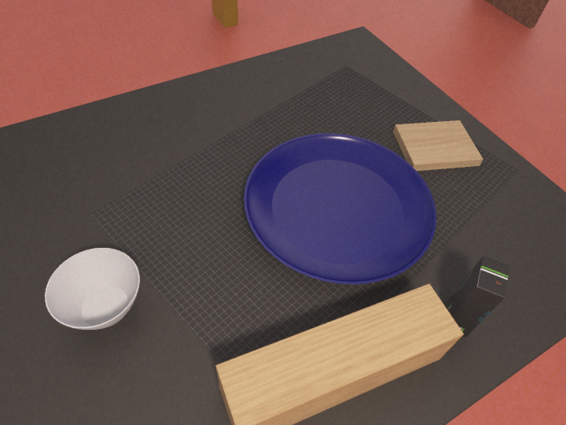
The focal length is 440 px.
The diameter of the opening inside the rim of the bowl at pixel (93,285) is 98 mm.
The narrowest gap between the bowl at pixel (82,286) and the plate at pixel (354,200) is 153 mm.
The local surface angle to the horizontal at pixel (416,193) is 27 degrees.
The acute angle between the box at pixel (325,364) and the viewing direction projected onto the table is 63 degrees.
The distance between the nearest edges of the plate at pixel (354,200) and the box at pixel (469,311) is 58 mm.
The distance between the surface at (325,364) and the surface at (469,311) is 186 mm.
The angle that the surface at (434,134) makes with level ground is 0 degrees.
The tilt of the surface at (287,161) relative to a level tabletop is 22 degrees.
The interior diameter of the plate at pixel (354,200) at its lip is 266 mm.
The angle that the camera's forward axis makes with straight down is 38 degrees.
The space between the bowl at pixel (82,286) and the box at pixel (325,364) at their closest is 123 mm.
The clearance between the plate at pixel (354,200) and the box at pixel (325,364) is 42 mm.
